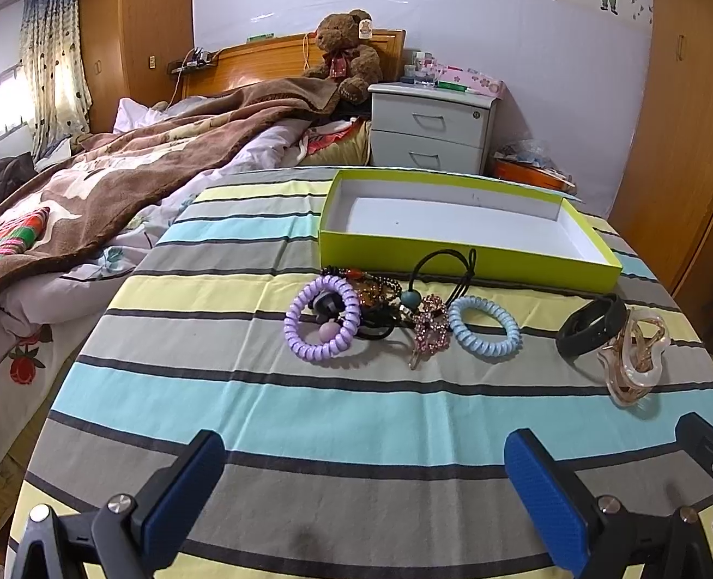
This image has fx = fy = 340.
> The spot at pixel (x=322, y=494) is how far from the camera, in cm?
13.4 centimeters
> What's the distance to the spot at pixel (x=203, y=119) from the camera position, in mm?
1097 millimeters
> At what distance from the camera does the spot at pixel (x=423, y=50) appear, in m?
1.207 meters
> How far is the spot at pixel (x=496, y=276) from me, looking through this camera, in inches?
10.2 inches
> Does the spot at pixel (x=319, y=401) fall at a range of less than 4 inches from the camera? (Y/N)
N
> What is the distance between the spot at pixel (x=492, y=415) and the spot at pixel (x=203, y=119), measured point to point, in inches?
54.0 inches
